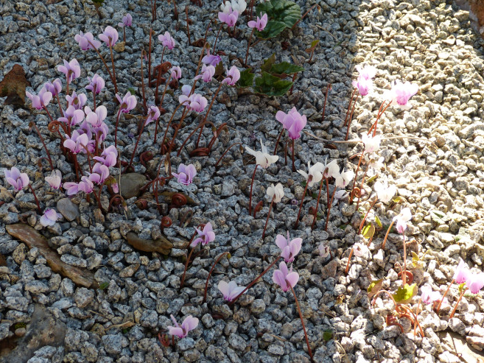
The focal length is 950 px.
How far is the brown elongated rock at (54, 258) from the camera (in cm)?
90.5
